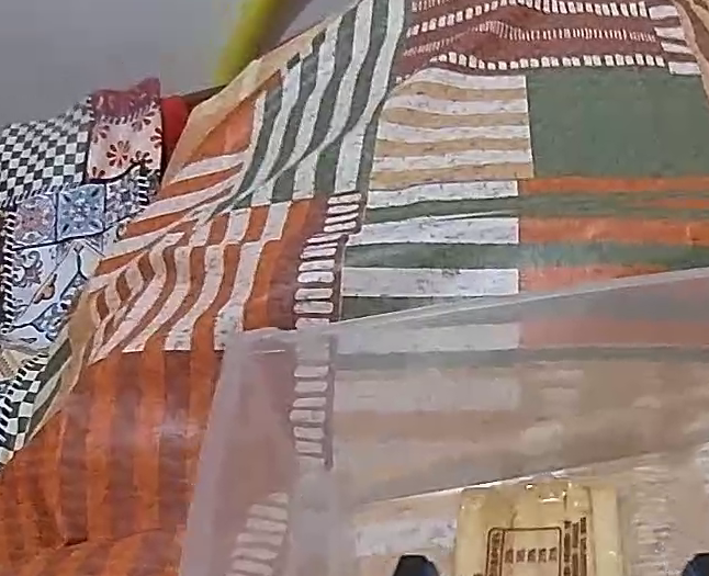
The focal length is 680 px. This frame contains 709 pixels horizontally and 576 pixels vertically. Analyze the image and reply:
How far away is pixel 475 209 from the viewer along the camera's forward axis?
31.7 cm

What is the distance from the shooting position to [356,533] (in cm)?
21.3

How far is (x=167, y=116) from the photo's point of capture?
2.730 feet

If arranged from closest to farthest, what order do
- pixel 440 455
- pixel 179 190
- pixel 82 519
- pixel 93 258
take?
pixel 440 455
pixel 82 519
pixel 179 190
pixel 93 258

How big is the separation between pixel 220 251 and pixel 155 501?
0.422ft

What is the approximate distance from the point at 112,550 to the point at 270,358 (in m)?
0.10

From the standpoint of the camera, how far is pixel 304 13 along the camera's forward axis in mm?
1367

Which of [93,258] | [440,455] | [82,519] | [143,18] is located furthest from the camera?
[143,18]

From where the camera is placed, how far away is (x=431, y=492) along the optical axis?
22.1cm

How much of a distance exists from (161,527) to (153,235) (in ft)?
0.72

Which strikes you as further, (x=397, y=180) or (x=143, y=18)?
(x=143, y=18)

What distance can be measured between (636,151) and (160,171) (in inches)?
24.37

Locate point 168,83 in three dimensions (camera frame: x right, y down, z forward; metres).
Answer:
(-0.443, -0.463, 1.454)

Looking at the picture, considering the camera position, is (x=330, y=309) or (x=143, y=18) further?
(x=143, y=18)

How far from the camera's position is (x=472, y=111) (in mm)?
376

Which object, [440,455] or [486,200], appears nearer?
[440,455]

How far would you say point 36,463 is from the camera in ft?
0.93

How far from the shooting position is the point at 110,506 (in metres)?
0.26

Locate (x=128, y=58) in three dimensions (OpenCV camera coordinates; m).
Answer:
(-0.534, -0.516, 1.408)

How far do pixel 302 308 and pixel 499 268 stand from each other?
8.6 centimetres

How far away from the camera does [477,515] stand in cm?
13.9

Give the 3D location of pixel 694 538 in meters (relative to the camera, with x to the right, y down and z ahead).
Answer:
(0.102, 0.077, 0.177)

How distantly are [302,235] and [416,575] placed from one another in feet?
0.78
